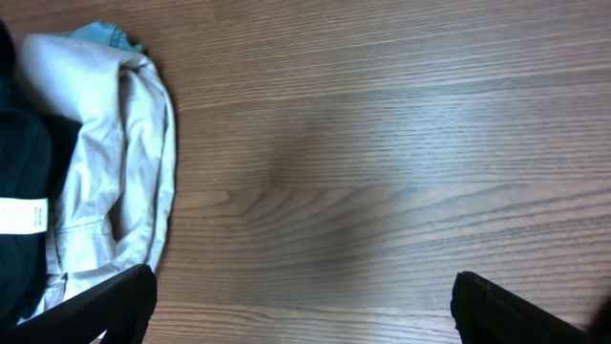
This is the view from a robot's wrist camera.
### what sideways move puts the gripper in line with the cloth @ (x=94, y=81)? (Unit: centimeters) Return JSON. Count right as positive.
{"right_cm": -17.7}

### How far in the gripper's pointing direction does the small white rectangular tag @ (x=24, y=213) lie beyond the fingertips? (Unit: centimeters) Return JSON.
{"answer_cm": 12.0}

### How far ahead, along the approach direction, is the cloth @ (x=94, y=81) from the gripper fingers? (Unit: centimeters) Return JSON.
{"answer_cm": 19.2}

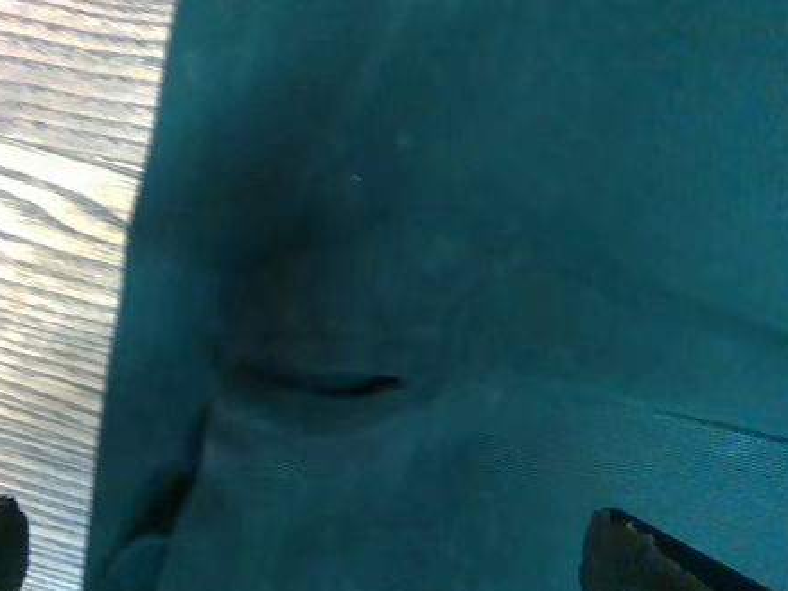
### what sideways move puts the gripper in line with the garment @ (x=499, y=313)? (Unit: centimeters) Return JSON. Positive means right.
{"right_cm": 4.7}

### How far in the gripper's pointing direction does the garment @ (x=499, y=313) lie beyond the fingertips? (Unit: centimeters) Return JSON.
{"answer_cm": 5.8}

